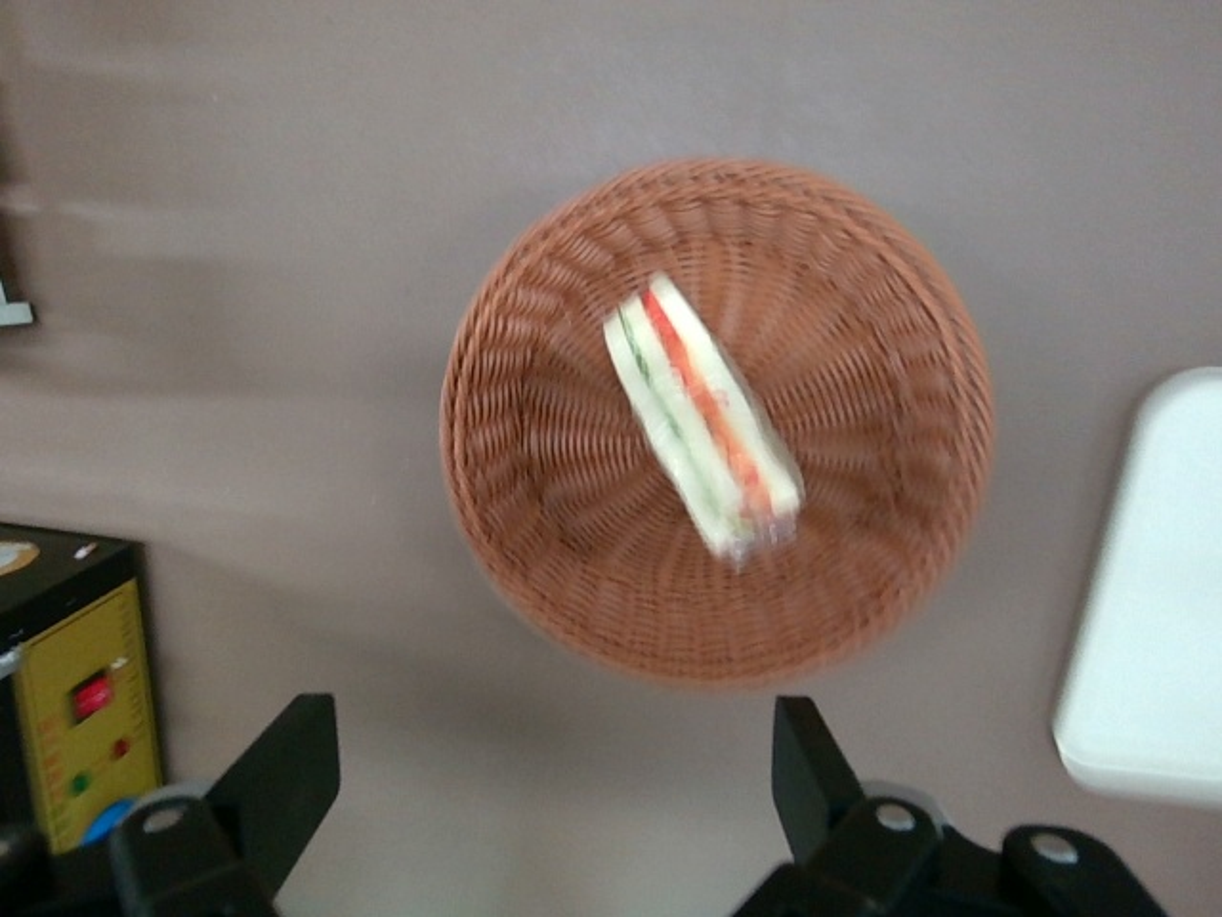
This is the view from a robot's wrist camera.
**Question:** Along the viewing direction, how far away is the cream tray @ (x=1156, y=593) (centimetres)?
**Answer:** 44.6 cm

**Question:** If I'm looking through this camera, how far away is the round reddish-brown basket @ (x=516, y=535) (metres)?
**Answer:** 0.447 m

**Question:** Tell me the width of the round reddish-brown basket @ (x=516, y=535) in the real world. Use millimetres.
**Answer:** 290 mm

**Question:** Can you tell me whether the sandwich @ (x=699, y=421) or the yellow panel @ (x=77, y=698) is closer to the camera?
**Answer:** The sandwich

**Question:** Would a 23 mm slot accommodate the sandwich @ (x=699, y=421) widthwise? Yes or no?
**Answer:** No

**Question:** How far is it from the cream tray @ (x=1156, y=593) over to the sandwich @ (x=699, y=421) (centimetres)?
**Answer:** 31.8 cm

